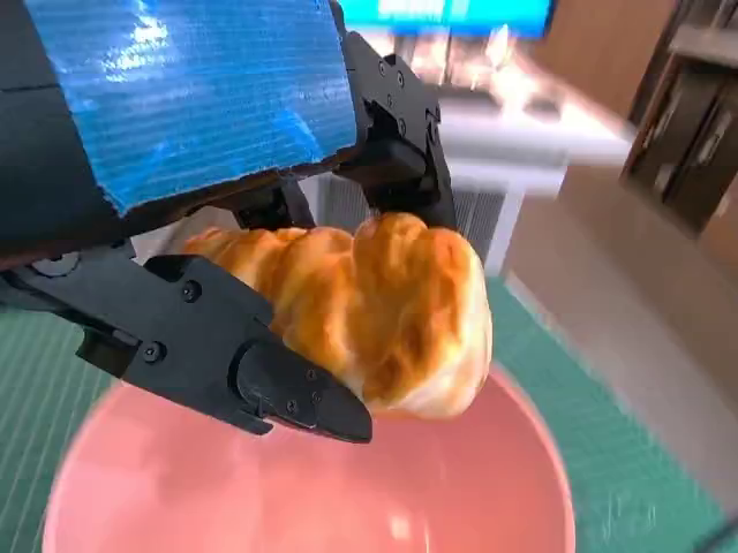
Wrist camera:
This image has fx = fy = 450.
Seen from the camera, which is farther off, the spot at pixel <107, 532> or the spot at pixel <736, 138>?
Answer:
The spot at pixel <736, 138>
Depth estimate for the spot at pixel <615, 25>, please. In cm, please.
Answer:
231.3 centimetres
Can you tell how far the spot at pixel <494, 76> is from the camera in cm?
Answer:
100.4 centimetres
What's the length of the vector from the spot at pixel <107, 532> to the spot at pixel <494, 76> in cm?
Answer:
107.3 centimetres
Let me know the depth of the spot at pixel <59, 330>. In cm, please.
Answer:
35.4 centimetres
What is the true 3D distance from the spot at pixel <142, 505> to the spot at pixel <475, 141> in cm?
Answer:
80.6 centimetres
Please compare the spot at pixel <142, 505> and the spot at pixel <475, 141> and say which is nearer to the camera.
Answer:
The spot at pixel <142, 505>
